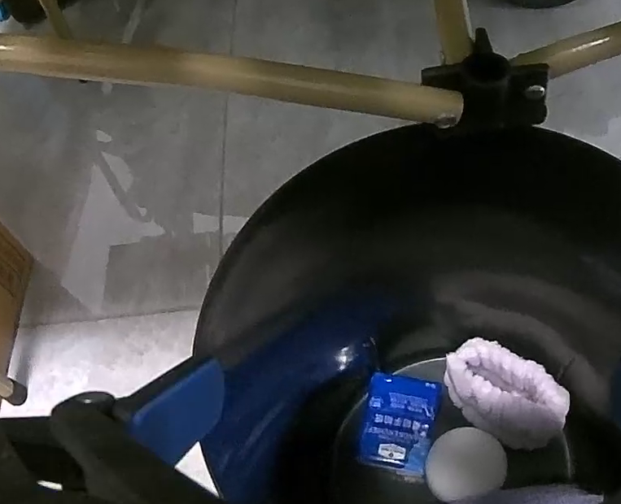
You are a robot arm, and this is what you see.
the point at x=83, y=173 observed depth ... 0.663m
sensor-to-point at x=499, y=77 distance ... 0.216m
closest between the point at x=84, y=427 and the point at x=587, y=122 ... the point at x=84, y=427
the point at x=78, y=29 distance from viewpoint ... 0.806m
